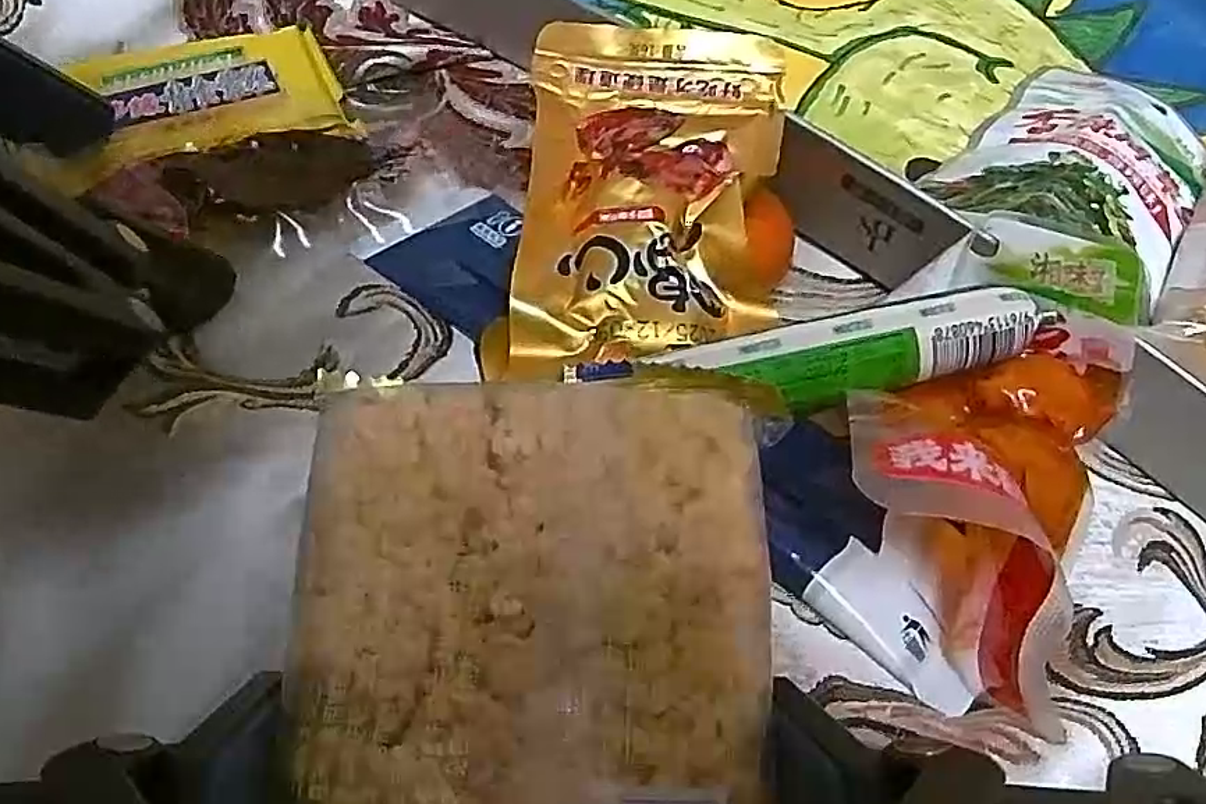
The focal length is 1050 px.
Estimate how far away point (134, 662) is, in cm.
16.4
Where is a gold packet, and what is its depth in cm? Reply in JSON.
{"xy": [655, 127], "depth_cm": 23.6}
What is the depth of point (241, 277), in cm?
23.3
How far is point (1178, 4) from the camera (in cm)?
34.1
